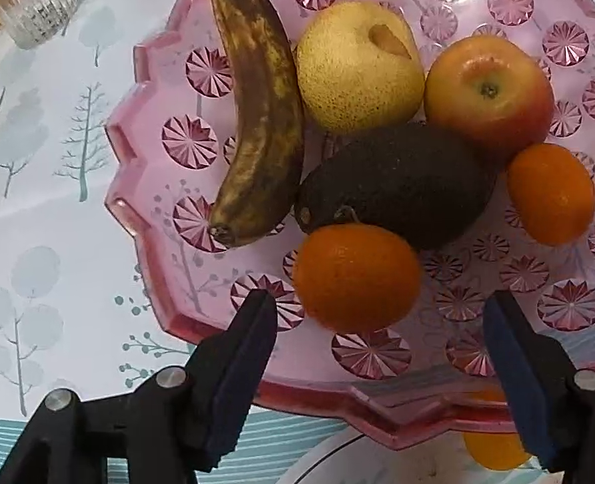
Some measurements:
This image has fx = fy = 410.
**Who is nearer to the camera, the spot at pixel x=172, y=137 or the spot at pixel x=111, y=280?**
The spot at pixel x=172, y=137.

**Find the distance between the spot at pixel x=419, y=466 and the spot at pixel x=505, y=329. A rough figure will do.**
Close to 113 millimetres.

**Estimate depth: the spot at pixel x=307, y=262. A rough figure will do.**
Maybe 143 millimetres.

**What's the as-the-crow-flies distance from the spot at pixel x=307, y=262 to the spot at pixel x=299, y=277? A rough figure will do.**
It's about 7 millimetres.

